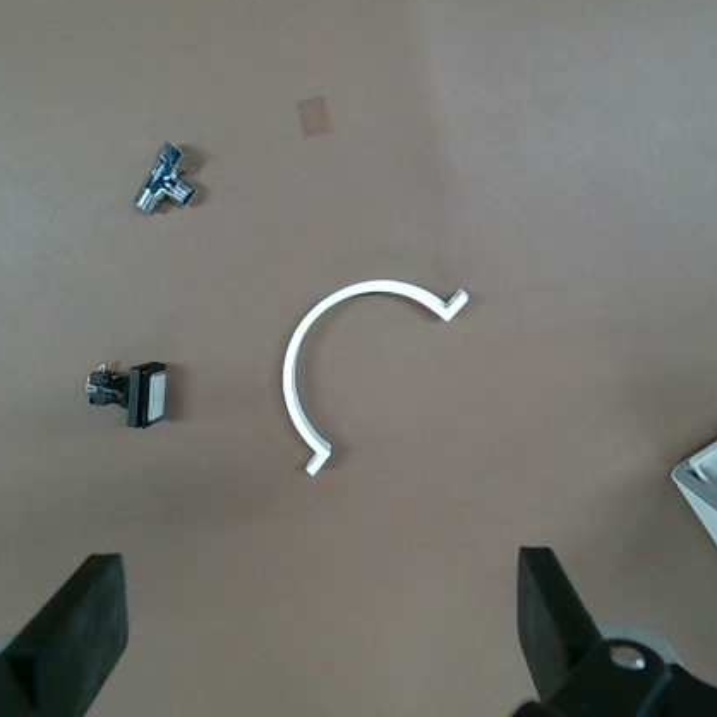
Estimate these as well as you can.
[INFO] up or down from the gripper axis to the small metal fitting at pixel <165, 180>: up
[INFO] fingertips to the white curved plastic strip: 15.4 inches
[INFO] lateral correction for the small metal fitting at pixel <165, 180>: left
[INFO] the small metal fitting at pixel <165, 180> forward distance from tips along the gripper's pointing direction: 15.2 inches
